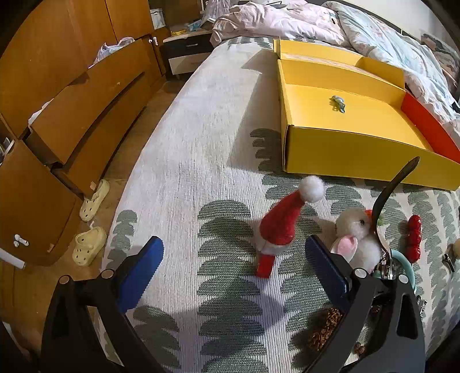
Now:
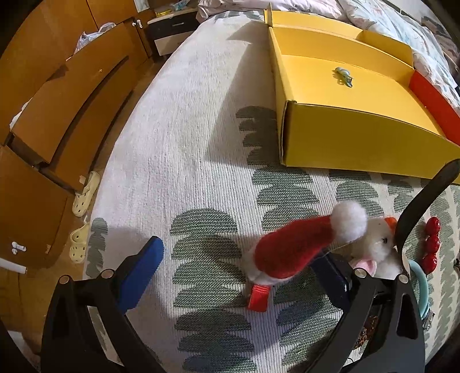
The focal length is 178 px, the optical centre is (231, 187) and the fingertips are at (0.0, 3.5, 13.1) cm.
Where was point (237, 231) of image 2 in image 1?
[250, 216]
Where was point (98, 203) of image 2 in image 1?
[126, 199]
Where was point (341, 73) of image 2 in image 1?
[336, 101]
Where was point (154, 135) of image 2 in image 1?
[183, 145]
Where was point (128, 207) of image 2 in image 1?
[158, 200]
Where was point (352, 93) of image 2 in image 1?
[345, 117]
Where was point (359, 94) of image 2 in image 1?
[351, 117]
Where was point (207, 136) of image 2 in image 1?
[228, 149]
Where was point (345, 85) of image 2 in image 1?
[339, 111]
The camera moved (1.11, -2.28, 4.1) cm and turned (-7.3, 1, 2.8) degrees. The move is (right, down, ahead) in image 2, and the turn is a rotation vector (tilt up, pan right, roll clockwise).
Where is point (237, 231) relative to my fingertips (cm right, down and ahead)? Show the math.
Same point in image 1: (250, 216)
Lens distortion: small
Without the rotation = (250, 216) rotated by (7.3, -1, -2.8) degrees = (247, 192)
Shift in y = 192 − 231 = -39 px
Pixels from centre = 192 − 187 = 5 px
Depth = (focal length × move down − pixels from centre × move ahead) / shift = (178 × (-2.28) − 5 × 4.1) / (-39) = (-405.84 − 20.5) / (-39) = -426.34 / (-39) = 10.9 cm
Right of the camera = (x − centre x) × depth / focal length = (237 − 231) × 10.9 / 178 = 0.4 cm
Down from the camera = (y − centre y) × depth / focal length = (231 − 187) × 10.9 / 178 = 2.7 cm
From the fingertips = (right, down, depth) − fingertips = (0.4, 2.7, 10.9) − (0.0, 3.5, 13.1) = (0.4, -0.8, -2.2) cm
Is that point where the fingertips would close? maybe
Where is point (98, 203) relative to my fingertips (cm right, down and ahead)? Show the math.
Same point in image 1: (126, 199)
Lens distortion: too large to triangulate
Depth ≈ 15.8 cm
Right of the camera ≈ -14.8 cm
Down from the camera ≈ 1.9 cm
From the fingertips = (right, down, depth) − fingertips = (-14.8, 1.9, 15.8) − (0.0, 3.5, 13.1) = (-14.8, -1.6, 2.7) cm
Is that point where the fingertips would close? no
